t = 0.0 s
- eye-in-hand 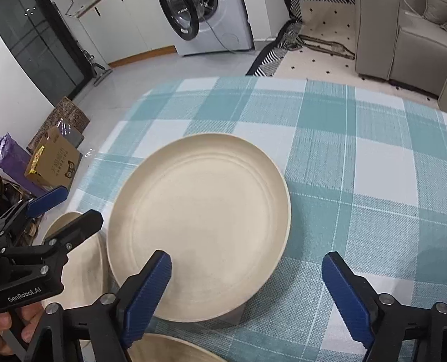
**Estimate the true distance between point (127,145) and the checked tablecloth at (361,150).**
Best guess: 337 millimeters.

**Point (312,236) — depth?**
Close to 180 millimeters.

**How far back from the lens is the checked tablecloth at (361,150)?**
Estimated at 207 millimeters.

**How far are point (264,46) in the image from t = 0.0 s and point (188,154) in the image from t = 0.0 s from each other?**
Just about 1294 millimeters.

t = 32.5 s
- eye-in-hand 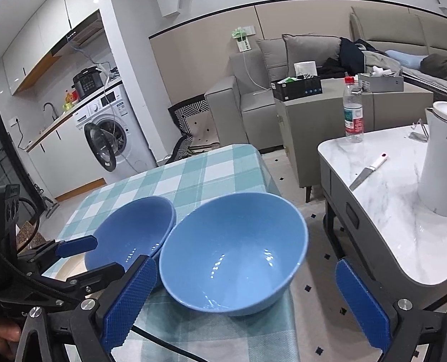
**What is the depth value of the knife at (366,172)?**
Roughly 498 millimeters.

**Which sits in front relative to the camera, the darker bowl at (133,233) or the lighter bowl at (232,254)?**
Pretty sure it's the lighter bowl.

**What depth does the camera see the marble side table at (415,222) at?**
It's about 320 millimeters away.

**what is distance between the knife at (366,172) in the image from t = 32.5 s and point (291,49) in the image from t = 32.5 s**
I get 1171 millimeters.

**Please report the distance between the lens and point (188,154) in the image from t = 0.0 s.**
That's 259 millimeters.

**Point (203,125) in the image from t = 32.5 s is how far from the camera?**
About 2227 millimeters from the camera.

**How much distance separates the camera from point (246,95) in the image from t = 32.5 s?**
Its depth is about 1739 millimeters.

